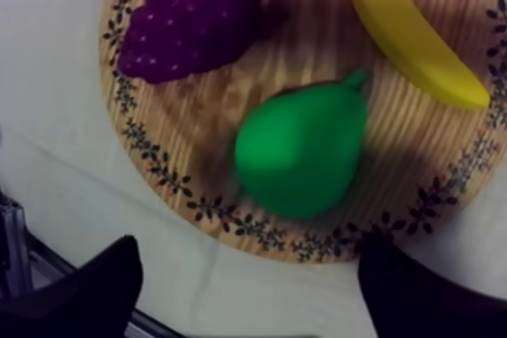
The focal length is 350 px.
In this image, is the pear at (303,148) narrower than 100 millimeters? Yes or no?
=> Yes.
